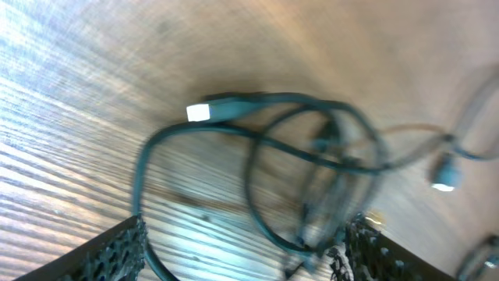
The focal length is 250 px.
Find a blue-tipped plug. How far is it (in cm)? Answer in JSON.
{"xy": [446, 176], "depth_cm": 30.0}
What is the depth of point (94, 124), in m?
0.124
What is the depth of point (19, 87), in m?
0.106
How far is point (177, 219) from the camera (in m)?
0.167
